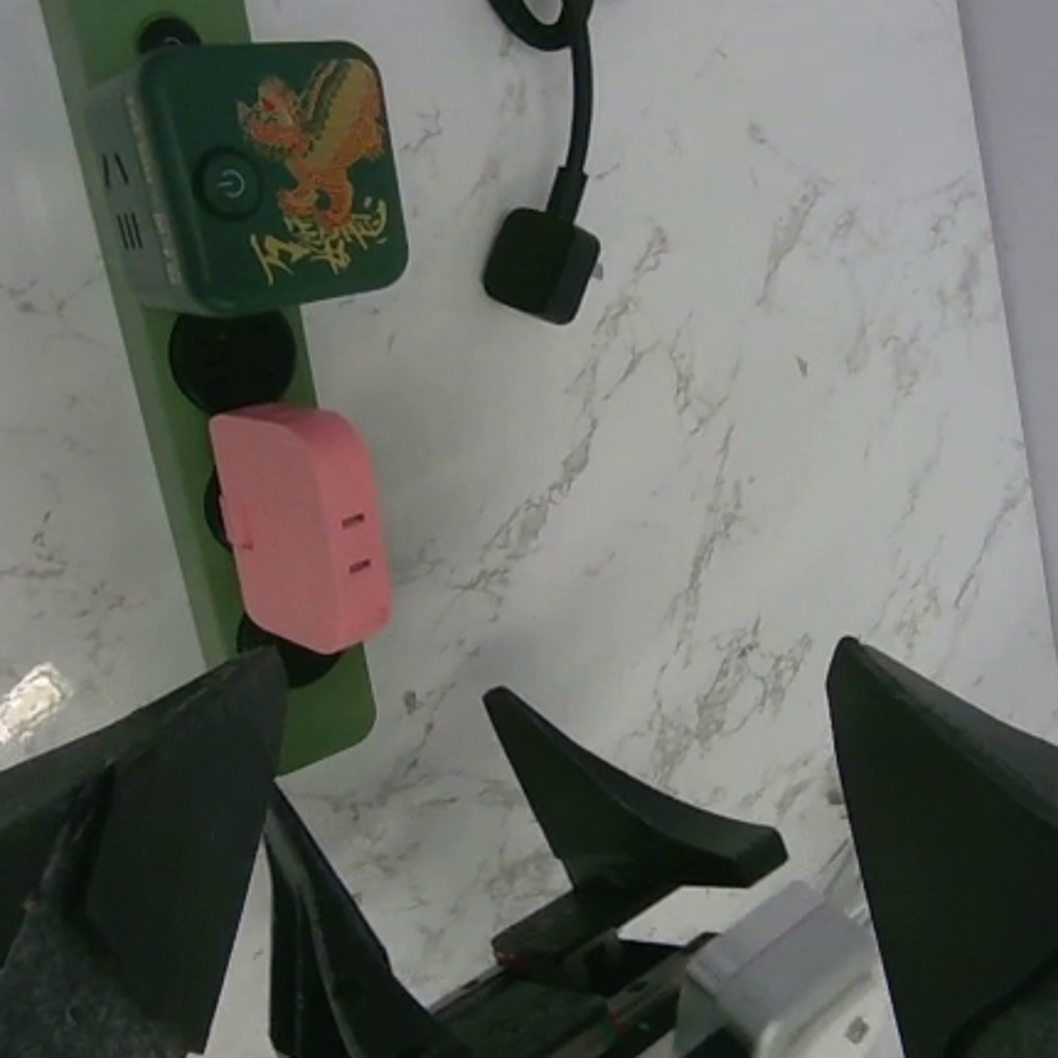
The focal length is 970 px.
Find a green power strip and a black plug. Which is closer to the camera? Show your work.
Green power strip: at (102, 1), depth ≈ 24.0 cm
Black plug: at (540, 266), depth ≈ 34.6 cm
Comparison: 24.0 < 34.6
Answer: green power strip
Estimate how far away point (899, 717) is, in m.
0.117
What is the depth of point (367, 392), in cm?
33.9
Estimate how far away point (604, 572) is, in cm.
42.6
